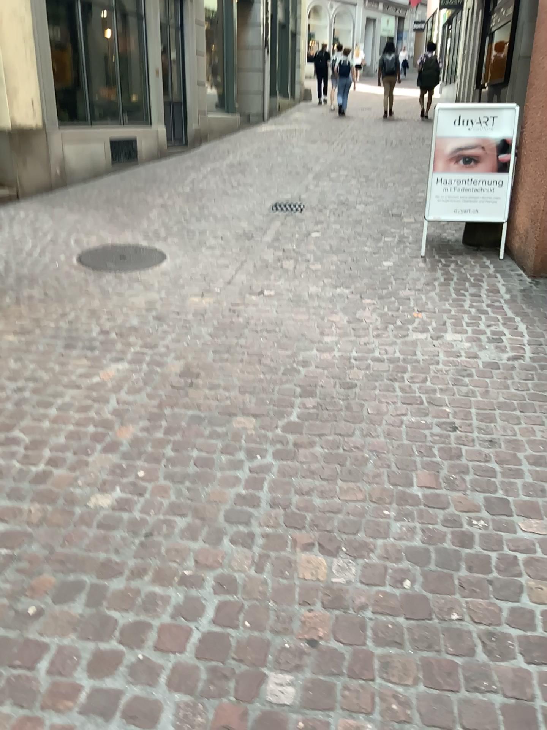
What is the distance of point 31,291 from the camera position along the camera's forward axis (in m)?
4.43

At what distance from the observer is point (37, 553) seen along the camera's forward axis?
2.10m

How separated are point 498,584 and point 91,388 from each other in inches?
84.0

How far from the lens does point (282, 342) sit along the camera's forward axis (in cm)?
364

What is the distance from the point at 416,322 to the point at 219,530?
84.4 inches

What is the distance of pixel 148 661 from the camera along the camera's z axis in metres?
1.70

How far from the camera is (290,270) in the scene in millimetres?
4871

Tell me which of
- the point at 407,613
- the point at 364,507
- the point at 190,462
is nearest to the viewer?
the point at 407,613

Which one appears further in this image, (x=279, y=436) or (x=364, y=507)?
(x=279, y=436)

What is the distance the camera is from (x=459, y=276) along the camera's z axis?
15.1ft

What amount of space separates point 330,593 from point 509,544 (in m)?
0.66

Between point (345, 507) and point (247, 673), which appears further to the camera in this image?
point (345, 507)

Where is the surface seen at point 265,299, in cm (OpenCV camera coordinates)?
(-5, -41, 431)

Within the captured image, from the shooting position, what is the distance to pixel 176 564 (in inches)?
80.2

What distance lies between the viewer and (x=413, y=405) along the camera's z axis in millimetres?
2932

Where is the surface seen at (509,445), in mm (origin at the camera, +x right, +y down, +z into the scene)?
(1018, 376, 2607)

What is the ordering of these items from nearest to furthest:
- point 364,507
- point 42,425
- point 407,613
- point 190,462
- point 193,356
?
1. point 407,613
2. point 364,507
3. point 190,462
4. point 42,425
5. point 193,356

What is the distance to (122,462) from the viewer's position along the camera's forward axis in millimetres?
2574

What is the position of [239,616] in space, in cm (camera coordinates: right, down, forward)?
(-10, 78, 183)

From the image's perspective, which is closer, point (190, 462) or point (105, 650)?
point (105, 650)

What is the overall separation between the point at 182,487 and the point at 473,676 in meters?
1.24

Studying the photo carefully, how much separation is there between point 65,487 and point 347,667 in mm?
1321

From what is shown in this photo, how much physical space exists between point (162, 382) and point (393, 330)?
1.45 m
